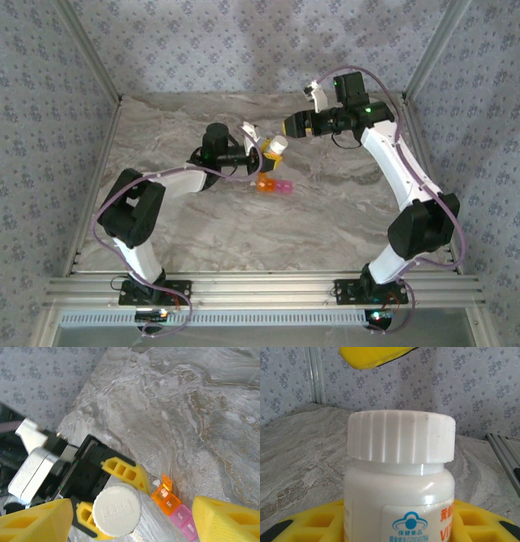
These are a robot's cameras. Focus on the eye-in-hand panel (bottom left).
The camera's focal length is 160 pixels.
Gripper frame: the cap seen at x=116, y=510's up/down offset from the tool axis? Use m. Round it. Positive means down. +0.03
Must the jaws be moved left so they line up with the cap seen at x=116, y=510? Yep
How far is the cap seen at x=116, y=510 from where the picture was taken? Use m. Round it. 0.13
